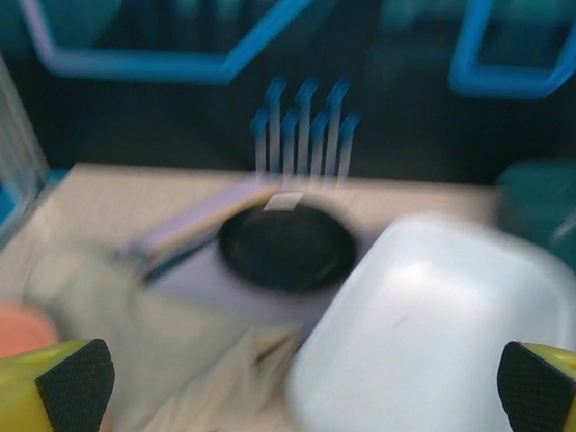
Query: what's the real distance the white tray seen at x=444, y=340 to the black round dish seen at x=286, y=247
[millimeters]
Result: 177 mm
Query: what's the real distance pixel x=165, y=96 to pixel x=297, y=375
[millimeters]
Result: 365 mm
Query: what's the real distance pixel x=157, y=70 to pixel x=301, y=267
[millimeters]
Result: 290 mm
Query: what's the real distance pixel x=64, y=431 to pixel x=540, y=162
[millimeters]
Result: 585 mm
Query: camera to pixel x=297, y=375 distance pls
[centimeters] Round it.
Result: 31 cm
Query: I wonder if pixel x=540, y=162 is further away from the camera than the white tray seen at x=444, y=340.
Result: yes
